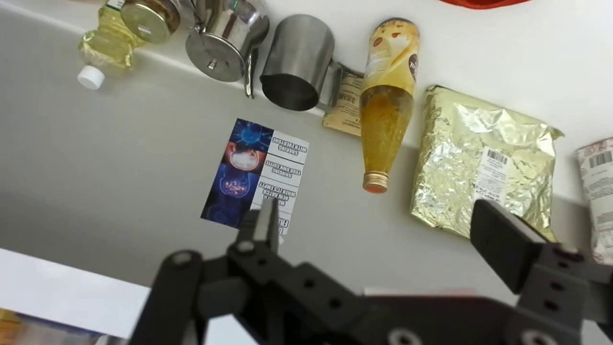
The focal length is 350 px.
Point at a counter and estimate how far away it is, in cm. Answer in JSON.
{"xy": [479, 62], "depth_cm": 56.6}
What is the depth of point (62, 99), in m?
0.512
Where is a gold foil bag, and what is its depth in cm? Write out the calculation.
Location: (455, 153)
Edges: (418, 157), (553, 175)
Size in the image = √((553 - 418)² + (175 - 157)²) = 136 px
True size ≈ 24.9 cm
Distance from the camera = focal length × true size / size in the image = 350 × 24.9 / 136 = 64.1 cm
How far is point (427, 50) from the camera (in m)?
0.566
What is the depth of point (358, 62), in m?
0.614
